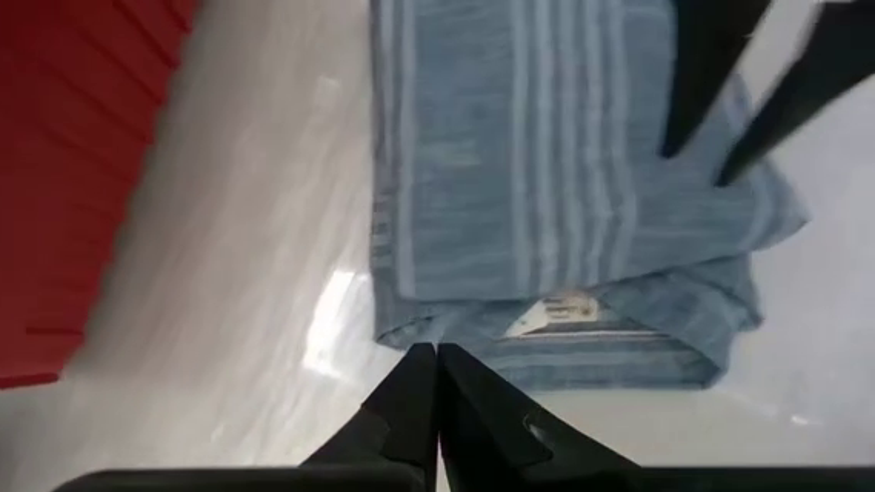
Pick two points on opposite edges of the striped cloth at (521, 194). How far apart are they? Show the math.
True span ~ 28.6 cm
Opposite edges: (374, 194), (792, 194)
Span in the image = 792 - 374 = 418 px
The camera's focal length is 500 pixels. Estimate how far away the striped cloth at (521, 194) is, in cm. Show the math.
Distance = focal length * true span / span in the image = 500 * 28.6 / 418 = 34.2 cm
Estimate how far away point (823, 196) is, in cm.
35.9
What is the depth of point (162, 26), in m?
0.364
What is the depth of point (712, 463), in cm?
34.2
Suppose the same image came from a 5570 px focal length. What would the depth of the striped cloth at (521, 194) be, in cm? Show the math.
Distance = focal length * true span / span in the image = 5570 * 28.6 / 418 = 381.1 cm
